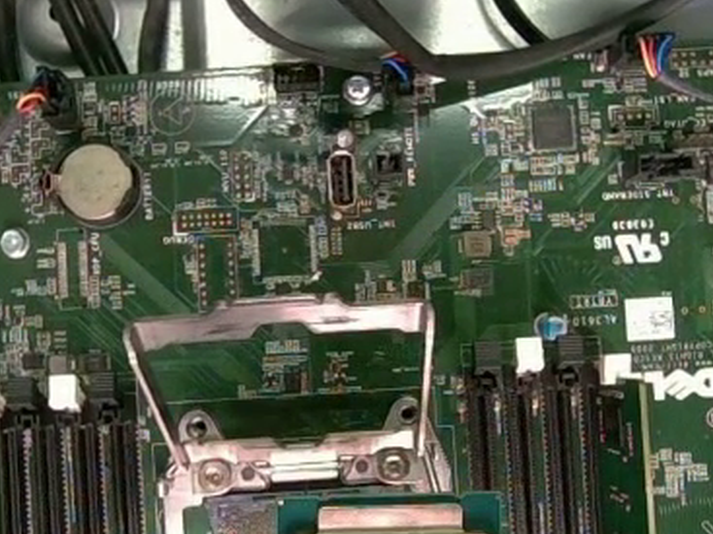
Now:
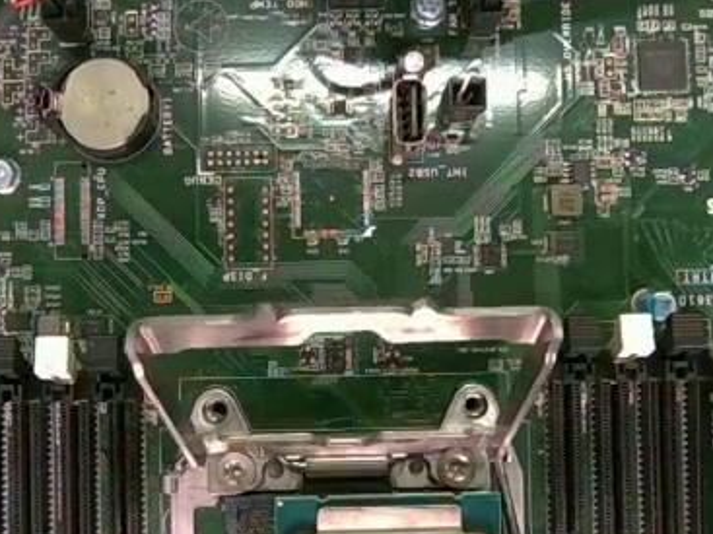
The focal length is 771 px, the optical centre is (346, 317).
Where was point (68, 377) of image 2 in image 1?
[76, 407]
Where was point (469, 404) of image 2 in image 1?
[404, 414]
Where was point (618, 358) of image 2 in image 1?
[518, 373]
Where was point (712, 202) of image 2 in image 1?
[597, 240]
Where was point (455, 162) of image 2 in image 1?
[385, 215]
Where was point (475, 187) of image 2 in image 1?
[401, 235]
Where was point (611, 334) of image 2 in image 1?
[512, 354]
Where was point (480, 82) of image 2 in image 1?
[399, 152]
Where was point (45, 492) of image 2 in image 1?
[61, 500]
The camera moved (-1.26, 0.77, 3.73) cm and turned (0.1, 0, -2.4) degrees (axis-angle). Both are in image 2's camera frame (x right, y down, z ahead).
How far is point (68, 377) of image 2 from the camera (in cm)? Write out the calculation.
Same point in image 1: (76, 407)
Lens distortion: small
With the camera's turn undone = (76, 407) rotated by (-0.1, 0, 2.4) degrees = (72, 397)
Parallax in y = 397 - 377 = 20 px
Pixels from centre = 397 - 317 = 80 px
Depth = (focal length * move down - pixels from centre * move ahead) / parallax = (771 * 0.77 - 80 * 3.73) / 20 = (593.67 - 298.4) / 20 = 295.27 / 20 = 14.8 cm
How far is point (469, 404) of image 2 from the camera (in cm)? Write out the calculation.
Same point in image 1: (404, 414)
Lens distortion: small
With the camera's turn undone = (404, 414) rotated by (-0.1, 0, 2.4) degrees = (400, 418)
Parallax in x = 400 - 469 = -69 px
Pixels from centre = 400 - 346 = 54 px
Depth = (focal length * move right - pixels from centre * move ahead) / parallax = (771 * (-1.26) - 54 * 3.73) / (-69) = (-971.46 - 201.42) / (-69) = -1172.88 / (-69) = 17.0 cm
